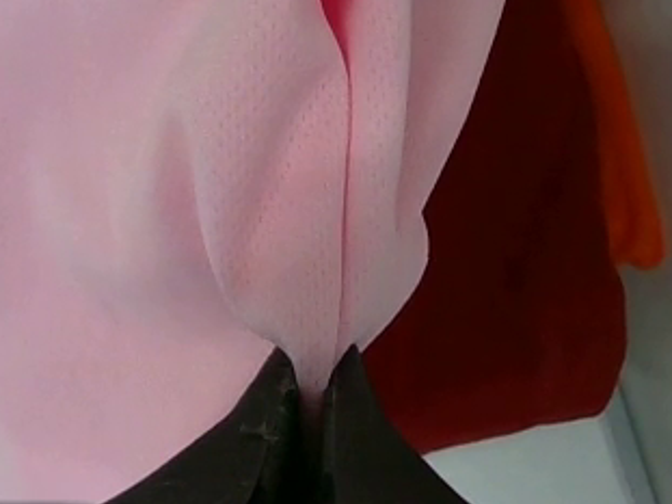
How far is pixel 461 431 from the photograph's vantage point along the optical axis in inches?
11.23

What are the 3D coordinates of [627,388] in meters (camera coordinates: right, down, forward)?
(0.119, 0.056, 0.344)

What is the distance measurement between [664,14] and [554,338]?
104 mm

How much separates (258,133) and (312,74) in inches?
0.50

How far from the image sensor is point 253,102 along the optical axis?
0.134 m

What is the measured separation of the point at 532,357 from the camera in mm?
273

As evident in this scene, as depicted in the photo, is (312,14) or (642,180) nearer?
(312,14)

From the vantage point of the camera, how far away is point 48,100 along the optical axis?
173mm

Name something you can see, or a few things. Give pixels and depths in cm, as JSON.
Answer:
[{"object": "pink shirt", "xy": [31, 193], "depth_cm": 17.7}, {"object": "red shirt", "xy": [517, 280], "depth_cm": 26.8}]

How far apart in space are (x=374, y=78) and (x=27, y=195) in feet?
0.274

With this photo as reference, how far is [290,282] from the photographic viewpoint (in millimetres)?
136

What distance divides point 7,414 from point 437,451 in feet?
0.514

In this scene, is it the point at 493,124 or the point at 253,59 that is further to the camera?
the point at 493,124

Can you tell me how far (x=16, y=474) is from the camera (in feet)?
0.625

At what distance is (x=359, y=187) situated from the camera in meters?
0.136

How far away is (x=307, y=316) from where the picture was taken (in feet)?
0.446

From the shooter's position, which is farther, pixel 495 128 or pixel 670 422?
pixel 670 422

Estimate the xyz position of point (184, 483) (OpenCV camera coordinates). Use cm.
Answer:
(-1.5, 2.3, 8.5)
